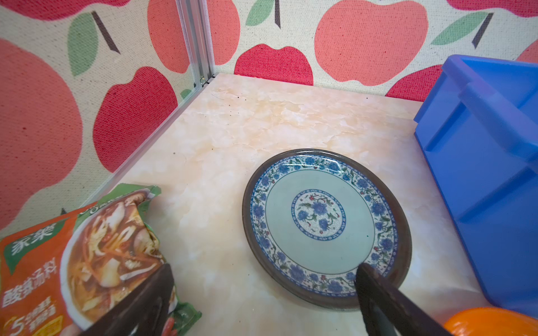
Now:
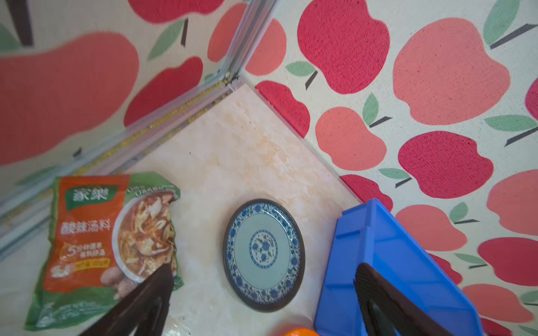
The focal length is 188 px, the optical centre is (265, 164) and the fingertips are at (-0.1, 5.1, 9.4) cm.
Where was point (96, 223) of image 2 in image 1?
[41, 272]
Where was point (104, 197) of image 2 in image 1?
[49, 233]
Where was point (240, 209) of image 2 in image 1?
[255, 177]
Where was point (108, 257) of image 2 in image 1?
[59, 313]
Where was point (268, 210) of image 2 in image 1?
[300, 164]
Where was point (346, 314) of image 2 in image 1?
out of view
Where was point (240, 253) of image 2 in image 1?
[282, 233]
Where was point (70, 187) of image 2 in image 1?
[11, 242]
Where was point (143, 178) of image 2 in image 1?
[109, 196]
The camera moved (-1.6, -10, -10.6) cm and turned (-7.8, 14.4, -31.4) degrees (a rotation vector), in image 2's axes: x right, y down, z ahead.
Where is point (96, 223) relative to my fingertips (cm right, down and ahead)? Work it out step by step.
Same point in image 1: (41, 272)
Lens distortion: small
With the camera's turn undone = (41, 272) rotated by (7.8, -14.4, 31.4) degrees = (-151, 80)
Shift in x = -151 − 96 = -247 px
Pixels from centre = -151 − 265 = -416 px
Depth = (focal length × move right − pixels from centre × move ahead) ÷ shift = (188 × (-1.6) − (-416) × (-10.6)) ÷ (-247) = (-300.8 − 4409.6) ÷ (-247) = -4710.4 ÷ (-247) = 19.1 cm
Right of the camera ≈ -17.2 cm
Down from the camera ≈ 5.7 cm
Offset = (right, down, depth) − fingertips = (-17.2, 5.7, 19.1) − (-0.1, 5.1, 9.4) = (-17.1, 0.6, 9.7) cm
Would the fingertips close on that exact spot? no
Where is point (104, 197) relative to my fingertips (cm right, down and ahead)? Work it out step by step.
Same point in image 1: (49, 233)
Lens distortion: small
With the camera's turn undone = (49, 233) rotated by (7.8, -14.4, 31.4) degrees = (-111, 36)
Shift in x = -111 − 104 = -215 px
Pixels from centre = -111 − 265 = -376 px
Depth = (focal length × move right − pixels from centre × move ahead) ÷ shift = (188 × (-1.6) − (-376) × (-10.6)) ÷ (-215) = (-300.8 − 3985.6) ÷ (-215) = -4286.4 ÷ (-215) = 19.9 cm
Right of the camera ≈ -17.0 cm
Down from the camera ≈ 3.3 cm
Offset = (right, down, depth) − fingertips = (-17.0, 3.3, 19.9) − (-0.1, 5.1, 9.4) = (-16.9, -1.8, 10.5) cm
Would the fingertips close on that exact spot? no
